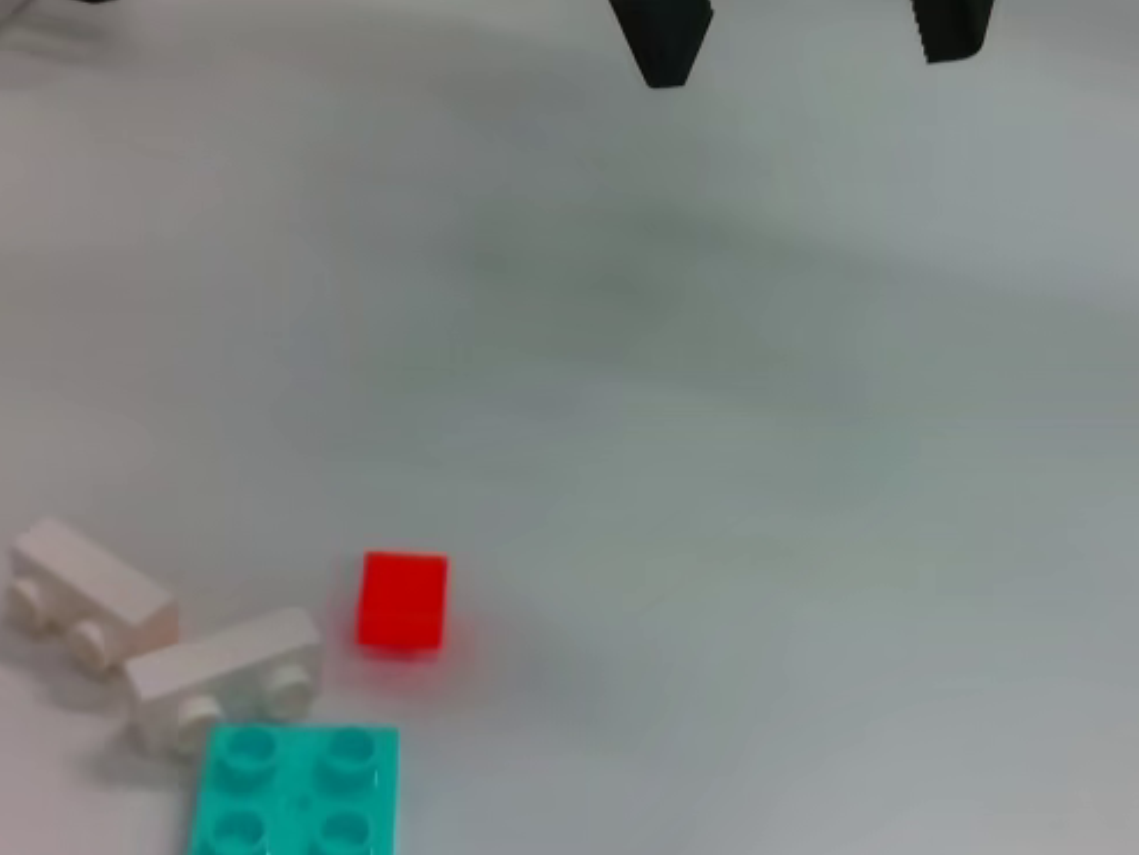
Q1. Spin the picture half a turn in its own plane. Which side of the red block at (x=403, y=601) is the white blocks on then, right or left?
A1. right

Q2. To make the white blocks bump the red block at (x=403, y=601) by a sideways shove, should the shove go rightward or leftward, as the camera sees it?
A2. rightward

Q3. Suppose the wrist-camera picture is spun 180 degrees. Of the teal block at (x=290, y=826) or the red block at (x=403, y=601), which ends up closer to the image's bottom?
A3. the red block

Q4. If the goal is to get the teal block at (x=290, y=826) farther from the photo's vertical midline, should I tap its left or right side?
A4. right

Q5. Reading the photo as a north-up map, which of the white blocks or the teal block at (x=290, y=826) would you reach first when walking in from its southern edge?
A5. the teal block

